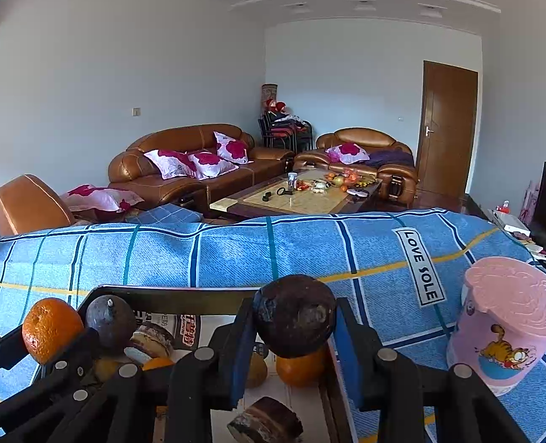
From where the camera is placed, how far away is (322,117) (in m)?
3.94

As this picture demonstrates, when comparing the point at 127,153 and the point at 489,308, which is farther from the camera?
the point at 127,153

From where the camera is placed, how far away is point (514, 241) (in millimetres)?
222

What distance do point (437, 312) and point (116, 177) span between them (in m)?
2.50

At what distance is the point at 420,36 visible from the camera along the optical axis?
2796 millimetres

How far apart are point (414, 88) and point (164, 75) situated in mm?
3500

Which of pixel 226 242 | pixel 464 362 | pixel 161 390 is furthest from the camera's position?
pixel 226 242

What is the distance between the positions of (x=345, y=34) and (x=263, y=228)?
4.48m

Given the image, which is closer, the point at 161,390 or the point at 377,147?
the point at 161,390

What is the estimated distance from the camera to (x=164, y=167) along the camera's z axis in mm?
2041

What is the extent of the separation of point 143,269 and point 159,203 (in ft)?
5.37

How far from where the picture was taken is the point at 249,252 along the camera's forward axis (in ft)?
0.84

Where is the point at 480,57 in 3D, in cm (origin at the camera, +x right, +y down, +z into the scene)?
(318.0, -270.7, 245.1)

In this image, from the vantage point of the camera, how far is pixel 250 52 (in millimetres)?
3570

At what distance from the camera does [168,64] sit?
2416 mm

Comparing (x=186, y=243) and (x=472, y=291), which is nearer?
(x=472, y=291)

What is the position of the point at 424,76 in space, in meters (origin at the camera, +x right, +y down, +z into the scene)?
(2.282, -2.309, 3.045)

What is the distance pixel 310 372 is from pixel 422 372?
0.347ft

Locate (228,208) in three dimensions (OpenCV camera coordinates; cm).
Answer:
(-25.1, -7.7, 145.0)

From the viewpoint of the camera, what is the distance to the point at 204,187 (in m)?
2.07

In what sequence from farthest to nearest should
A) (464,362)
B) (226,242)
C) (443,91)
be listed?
(443,91) > (226,242) > (464,362)

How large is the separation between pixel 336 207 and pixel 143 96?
231.2 centimetres

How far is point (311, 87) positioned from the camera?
12.652ft
